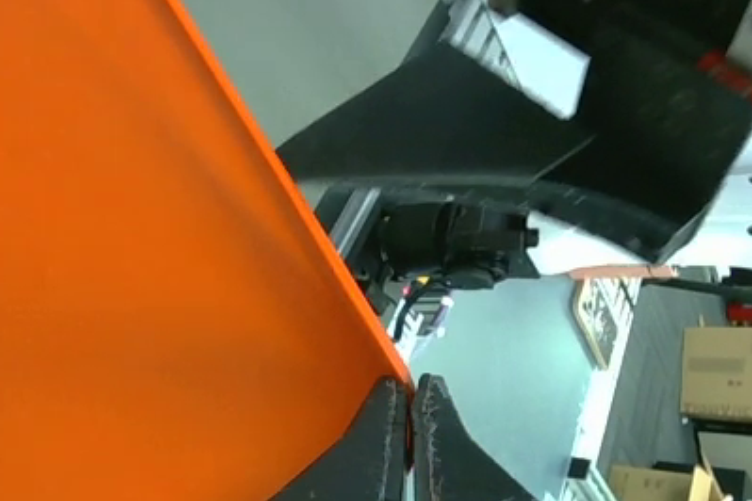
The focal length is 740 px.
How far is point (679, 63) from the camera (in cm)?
18.4
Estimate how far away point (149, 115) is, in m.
0.137
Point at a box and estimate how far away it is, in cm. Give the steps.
Position in the image: (724, 355)
Edge pixels: (721, 418), (725, 327)
Size in the image = √((725 − 721)² + (418 − 327)²) = 91 px
Real size ≈ 50.9 cm
Depth = focal length × real size ÷ size in the image = 740 × 50.9 ÷ 91 = 413.9 cm
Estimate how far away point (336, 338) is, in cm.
14.2
